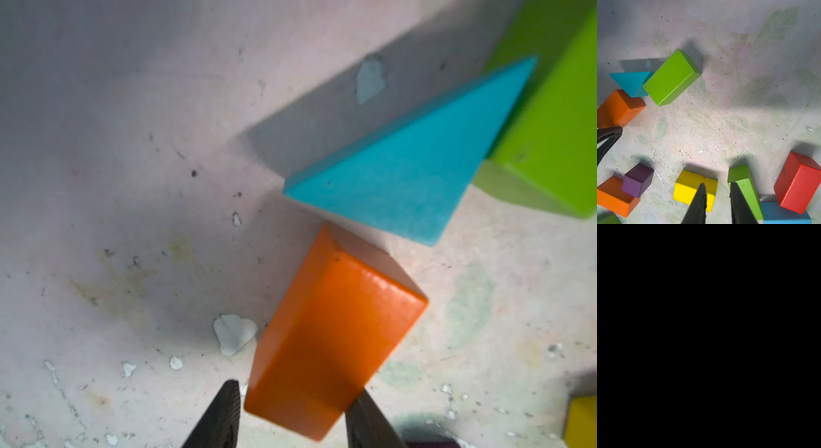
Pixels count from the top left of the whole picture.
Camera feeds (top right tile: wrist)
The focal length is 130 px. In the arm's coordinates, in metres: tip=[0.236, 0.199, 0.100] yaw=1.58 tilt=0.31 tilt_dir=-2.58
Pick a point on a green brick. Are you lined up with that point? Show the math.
Green brick: at (672, 77)
Going straight down, the gripper lands at: (725, 139)
Error right in the image ~ -0.058 m
Error up in the image ~ 0.079 m
Image right, in the arm's axes = (cos(yaw), sin(yaw)) = (cos(1.58), sin(1.58)) = (-0.009, 1.000)
Image up, in the arm's axes = (-sin(yaw), cos(yaw)) = (-1.000, -0.009)
Move = error right * image right + error up * image up = -0.058 * (-0.009, 1.000) + 0.079 * (-1.000, -0.009) = (-0.078, -0.059) m
Goal = tip + move = (0.236, 0.199) + (-0.078, -0.059) = (0.158, 0.140) m
Length of the move = sqrt((-0.078)**2 + (-0.059)**2) = 0.098 m
Lined up (within 0.02 m)? 0.098 >= 0.02, so no
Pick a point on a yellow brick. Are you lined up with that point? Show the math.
Yellow brick: at (689, 189)
Going straight down, the gripper lands at: (725, 139)
Error right in the image ~ -0.045 m
Error up in the image ~ -0.061 m
Image right, in the arm's axes = (cos(yaw), sin(yaw)) = (cos(1.58), sin(1.58)) = (-0.009, 1.000)
Image up, in the arm's axes = (-sin(yaw), cos(yaw)) = (-1.000, -0.009)
Move = error right * image right + error up * image up = -0.045 * (-0.009, 1.000) + (-0.061) * (-1.000, -0.009) = (0.061, -0.044) m
Goal = tip + move = (0.236, 0.199) + (0.061, -0.044) = (0.297, 0.155) m
Length of the move = sqrt(0.061**2 + (-0.044)**2) = 0.075 m
Lined up (within 0.02 m)? 0.075 >= 0.02, so no
